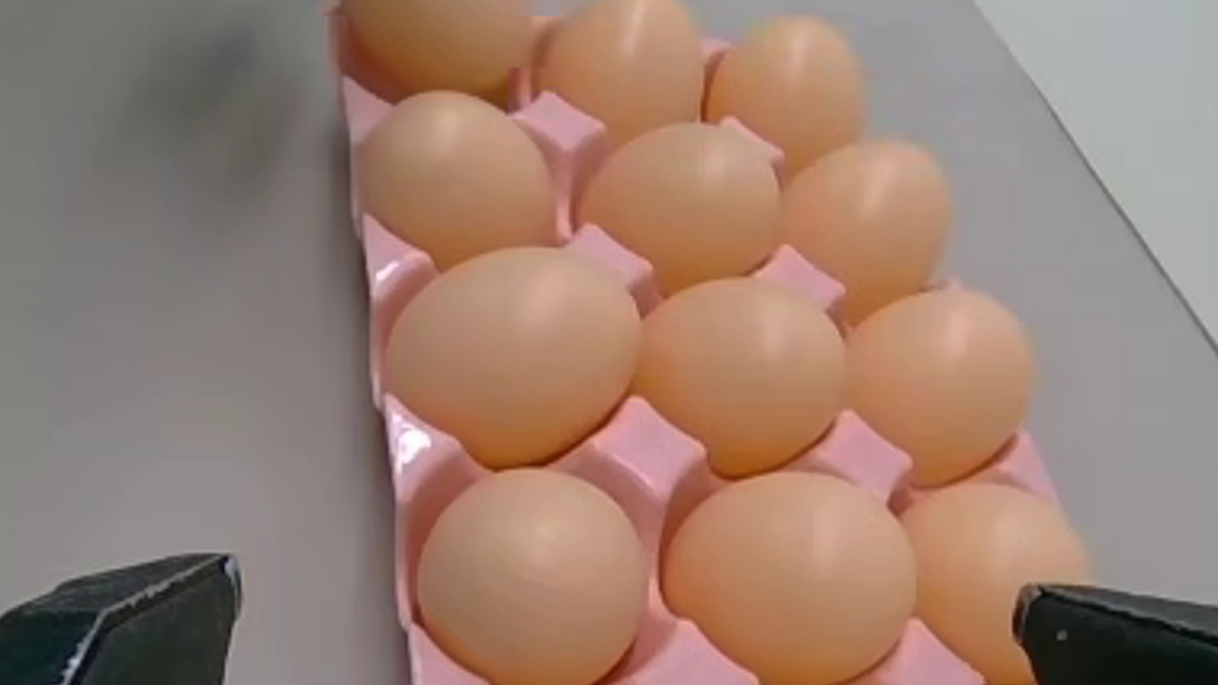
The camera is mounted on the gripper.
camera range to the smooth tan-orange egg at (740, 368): 23.5 cm
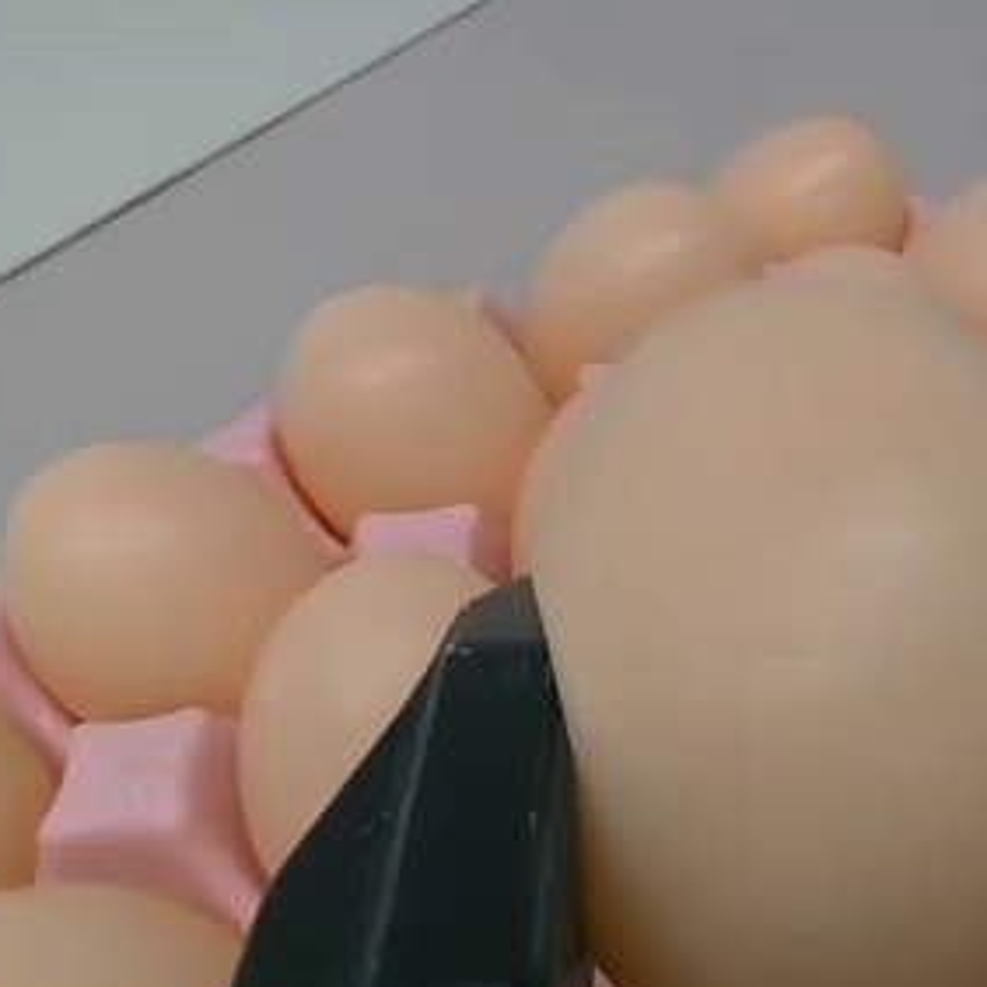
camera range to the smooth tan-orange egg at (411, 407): 19.8 cm
